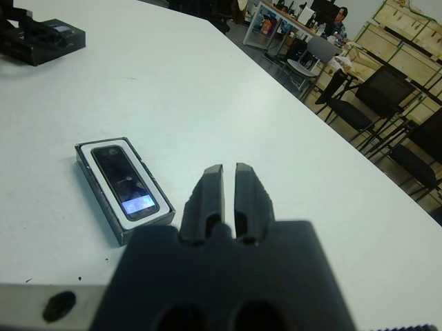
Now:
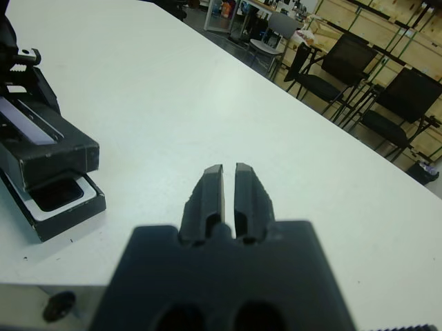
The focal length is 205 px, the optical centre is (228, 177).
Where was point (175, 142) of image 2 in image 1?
[227, 165]
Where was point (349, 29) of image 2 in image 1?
[388, 61]
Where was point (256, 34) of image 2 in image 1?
[292, 53]
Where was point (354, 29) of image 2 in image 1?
[394, 62]
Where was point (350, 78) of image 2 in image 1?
[384, 110]
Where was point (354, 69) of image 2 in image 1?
[389, 101]
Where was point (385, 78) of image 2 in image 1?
[420, 115]
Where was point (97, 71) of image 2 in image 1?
[163, 88]
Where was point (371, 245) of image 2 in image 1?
[402, 295]
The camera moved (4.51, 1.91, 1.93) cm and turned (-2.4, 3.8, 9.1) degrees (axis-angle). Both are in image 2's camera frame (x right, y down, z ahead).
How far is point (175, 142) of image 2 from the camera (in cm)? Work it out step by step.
In image 1: (227, 165)
Lens distortion: small
With the camera's turn undone = (227, 165) rotated by (2.4, -3.8, -9.1) degrees = (211, 158)
Disparity in x = 211 − 175 = 36 px
Pixels from centre = 211 − 228 = -17 px
Depth = (focal length × move right − pixels from centre × move ahead) / disparity = (205 × 4.51 − (-17) × 1.93) / 36 = (924.55 − (-32.81)) / 36 = 957.36 / 36 = 26.6 cm
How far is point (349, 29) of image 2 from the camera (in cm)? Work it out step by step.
In image 1: (388, 61)
Lens distortion: small
With the camera's turn undone = (388, 61) rotated by (2.4, -3.8, -9.1) degrees = (351, 32)
Disparity in y = 32 − 29 = 3 px, too small to triangulate
Estimated depth ≈ 220.3 cm
